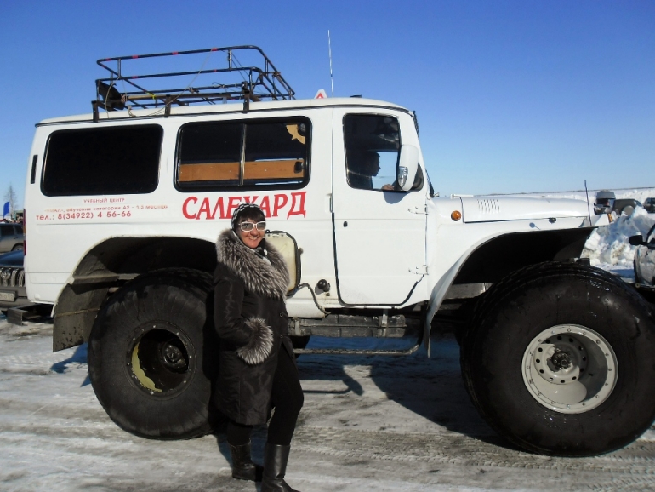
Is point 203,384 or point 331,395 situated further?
point 331,395

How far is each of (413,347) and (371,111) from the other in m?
1.91

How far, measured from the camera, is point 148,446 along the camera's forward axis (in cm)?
400

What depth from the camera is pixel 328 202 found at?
410 cm

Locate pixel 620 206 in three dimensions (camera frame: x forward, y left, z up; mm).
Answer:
(28671, -16151, 2183)

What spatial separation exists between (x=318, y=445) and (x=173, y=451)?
109cm

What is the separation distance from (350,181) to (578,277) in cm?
179

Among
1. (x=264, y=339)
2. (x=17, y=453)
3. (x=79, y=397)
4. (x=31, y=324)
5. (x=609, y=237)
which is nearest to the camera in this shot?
(x=264, y=339)

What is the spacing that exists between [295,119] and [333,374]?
299 cm

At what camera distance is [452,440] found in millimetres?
3984

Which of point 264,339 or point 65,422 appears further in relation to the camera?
point 65,422

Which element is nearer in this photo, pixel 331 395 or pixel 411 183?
pixel 411 183

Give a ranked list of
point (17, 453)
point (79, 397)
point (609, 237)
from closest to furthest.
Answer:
point (17, 453)
point (79, 397)
point (609, 237)

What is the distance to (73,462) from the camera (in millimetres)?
3718

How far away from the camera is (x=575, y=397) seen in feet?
12.1

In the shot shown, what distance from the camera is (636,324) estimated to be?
11.5 feet

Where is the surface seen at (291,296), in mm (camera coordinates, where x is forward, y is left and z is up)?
(4187, 292, -408)

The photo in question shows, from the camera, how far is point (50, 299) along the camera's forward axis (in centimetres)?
440

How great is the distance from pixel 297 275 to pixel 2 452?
8.45 ft

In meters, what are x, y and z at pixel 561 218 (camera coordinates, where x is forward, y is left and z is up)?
(4.01, -1.81, 0.21)

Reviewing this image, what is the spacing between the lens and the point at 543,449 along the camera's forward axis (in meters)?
3.59

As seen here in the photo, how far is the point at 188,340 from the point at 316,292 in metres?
1.06

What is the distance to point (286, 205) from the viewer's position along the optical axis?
413 centimetres
